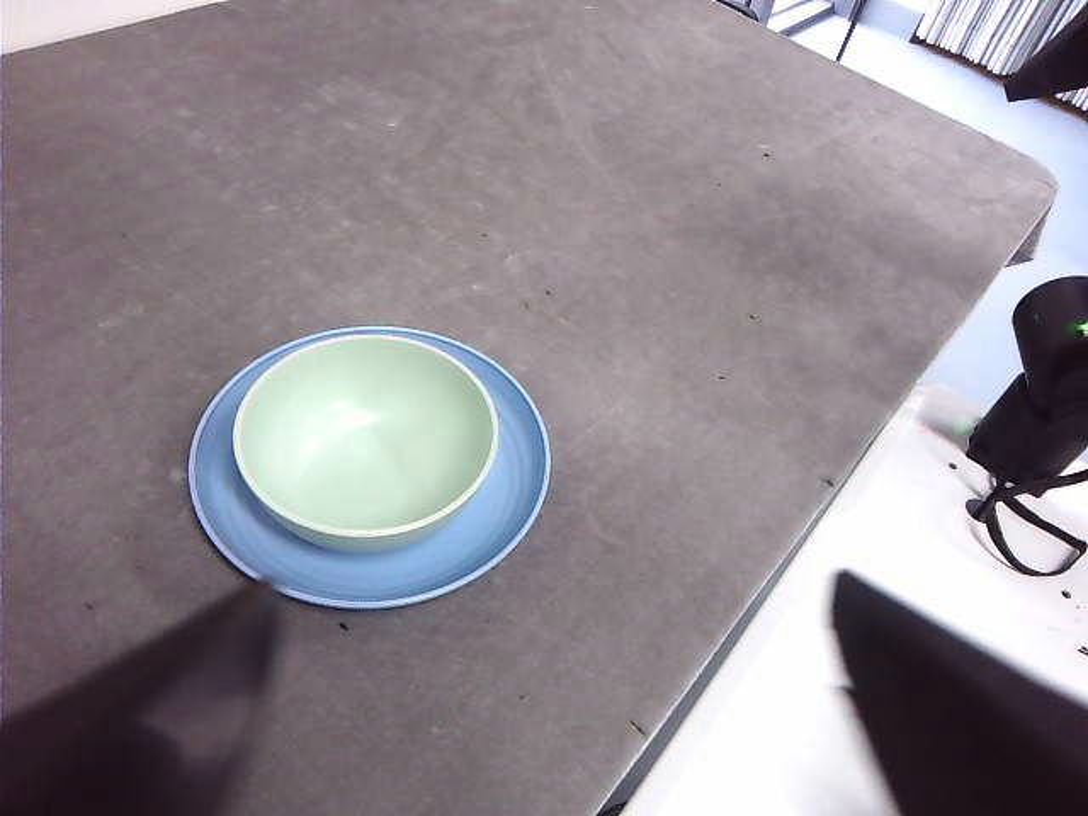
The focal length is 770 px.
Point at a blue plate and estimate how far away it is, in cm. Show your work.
Position in the image: (510, 493)
Edges: (187, 468), (549, 468)
Span in the image = 549 - 187 = 362 px
Physical span ≈ 20.8 cm
Depth = focal length × physical span / span in the image = 770 × 20.8 / 362 = 44.2 cm
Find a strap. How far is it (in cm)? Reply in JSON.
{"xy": [1003, 492], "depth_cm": 51.8}
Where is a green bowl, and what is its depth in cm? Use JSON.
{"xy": [368, 437], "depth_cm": 47.6}
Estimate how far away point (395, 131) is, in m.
0.712
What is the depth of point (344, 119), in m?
0.711
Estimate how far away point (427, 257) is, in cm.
60.3
